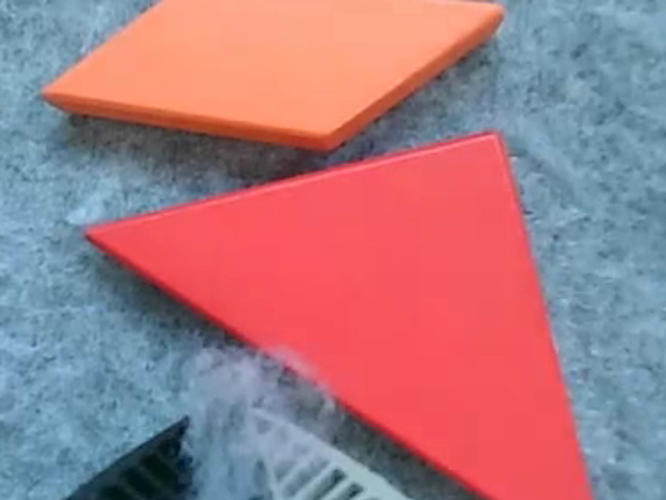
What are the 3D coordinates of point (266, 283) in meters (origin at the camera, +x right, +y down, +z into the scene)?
(-0.010, 0.005, 0.123)

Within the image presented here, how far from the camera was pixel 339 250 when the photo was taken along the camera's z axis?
0.123 metres

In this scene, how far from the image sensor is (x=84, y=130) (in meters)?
0.138

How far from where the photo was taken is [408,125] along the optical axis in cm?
13.4

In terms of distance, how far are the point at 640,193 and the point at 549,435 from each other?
4.1 centimetres

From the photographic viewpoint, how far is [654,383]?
12.7 cm

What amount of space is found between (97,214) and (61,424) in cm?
3.6

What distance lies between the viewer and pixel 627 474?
0.410 ft

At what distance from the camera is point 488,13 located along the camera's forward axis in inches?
5.01

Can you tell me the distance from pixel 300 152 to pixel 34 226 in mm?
47

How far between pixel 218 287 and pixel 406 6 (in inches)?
2.06

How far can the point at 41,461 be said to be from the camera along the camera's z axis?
131 mm

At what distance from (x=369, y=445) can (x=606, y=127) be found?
0.063 metres

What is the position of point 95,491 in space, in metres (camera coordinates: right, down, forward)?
(-0.031, 0.031, 0.101)

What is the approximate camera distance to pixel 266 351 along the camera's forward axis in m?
0.123

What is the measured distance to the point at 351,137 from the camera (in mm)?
135

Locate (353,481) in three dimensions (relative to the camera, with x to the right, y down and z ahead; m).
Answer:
(0.003, 0.031, 0.106)

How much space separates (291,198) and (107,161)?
0.035m
